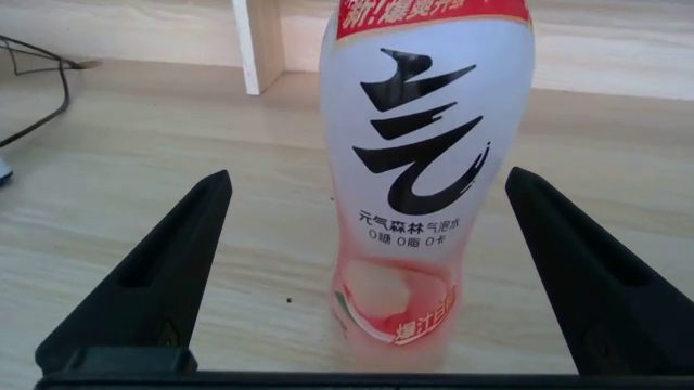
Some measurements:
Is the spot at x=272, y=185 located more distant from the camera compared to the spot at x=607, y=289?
Yes
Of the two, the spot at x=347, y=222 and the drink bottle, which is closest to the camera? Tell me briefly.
The drink bottle, it seems.
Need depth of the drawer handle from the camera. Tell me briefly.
I can't answer that: there isn't a drawer handle in the photo.
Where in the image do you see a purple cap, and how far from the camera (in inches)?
I can't see the purple cap here.
